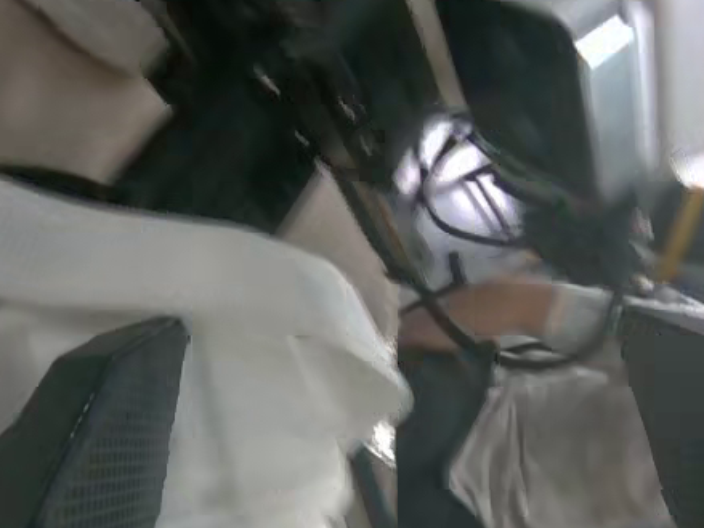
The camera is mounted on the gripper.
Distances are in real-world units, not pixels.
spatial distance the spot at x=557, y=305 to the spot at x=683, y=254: 57.8 cm
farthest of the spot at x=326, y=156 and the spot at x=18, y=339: the spot at x=326, y=156
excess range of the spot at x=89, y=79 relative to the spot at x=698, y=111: 8.0 cm
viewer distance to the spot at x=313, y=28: 12.2 cm
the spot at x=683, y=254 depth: 31.7 cm
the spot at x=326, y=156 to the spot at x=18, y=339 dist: 7.1 cm
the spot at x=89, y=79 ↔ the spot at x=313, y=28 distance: 9.2 cm
